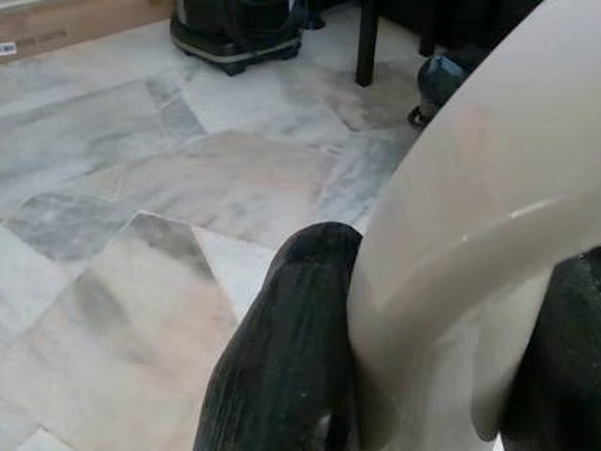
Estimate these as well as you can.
sensor-to-point 160,446 distance - 81.1 cm.
measured distance point 368,326 to the dustpan handle at 553,171 - 3.5 cm.
distance camera to point 368,326 - 6.5 cm.
real distance point 42,291 to point 50,168 - 34.2 cm.
